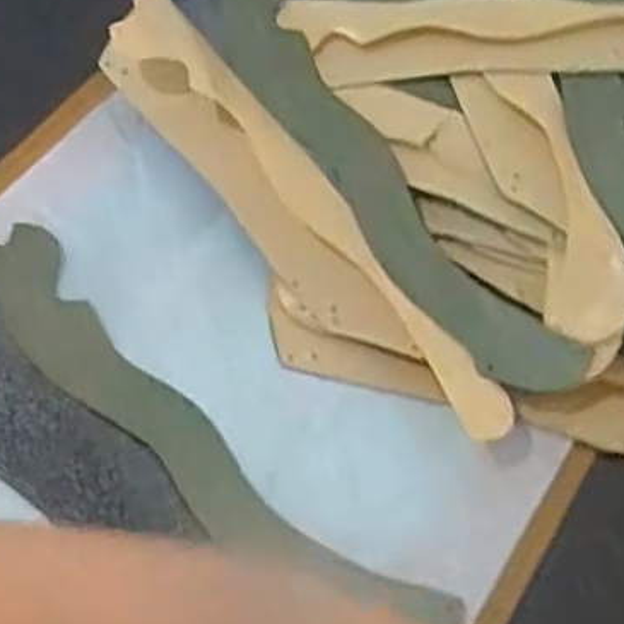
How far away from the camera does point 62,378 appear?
420mm

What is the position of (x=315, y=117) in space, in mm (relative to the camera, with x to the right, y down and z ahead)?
(1, -94, 472)

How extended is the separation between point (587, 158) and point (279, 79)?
0.475ft

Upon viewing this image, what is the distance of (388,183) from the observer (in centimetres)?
46.7

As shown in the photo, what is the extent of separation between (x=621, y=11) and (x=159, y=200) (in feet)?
0.79

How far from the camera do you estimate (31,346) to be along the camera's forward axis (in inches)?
16.71

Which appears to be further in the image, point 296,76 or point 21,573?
point 296,76

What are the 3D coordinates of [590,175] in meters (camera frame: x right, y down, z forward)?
(0.123, -0.063, 0.462)

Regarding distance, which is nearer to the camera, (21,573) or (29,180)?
(21,573)

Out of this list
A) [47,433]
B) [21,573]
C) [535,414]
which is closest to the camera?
[21,573]

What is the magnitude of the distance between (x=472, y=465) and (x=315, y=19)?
22.0 centimetres

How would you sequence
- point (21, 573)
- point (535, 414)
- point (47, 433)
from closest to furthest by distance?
point (21, 573), point (47, 433), point (535, 414)

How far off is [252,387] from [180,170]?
114 millimetres

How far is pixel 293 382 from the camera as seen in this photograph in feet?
1.46

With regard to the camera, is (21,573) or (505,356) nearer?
(21,573)

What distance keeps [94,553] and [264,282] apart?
22.4 centimetres

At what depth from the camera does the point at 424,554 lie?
0.42m

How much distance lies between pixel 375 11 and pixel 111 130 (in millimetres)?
144

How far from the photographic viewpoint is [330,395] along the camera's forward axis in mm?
443

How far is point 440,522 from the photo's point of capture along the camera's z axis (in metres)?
0.42

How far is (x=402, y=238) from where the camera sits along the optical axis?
0.46m

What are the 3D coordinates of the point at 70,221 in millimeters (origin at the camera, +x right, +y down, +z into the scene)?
(-115, -43, 459)

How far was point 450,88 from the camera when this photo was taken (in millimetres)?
471
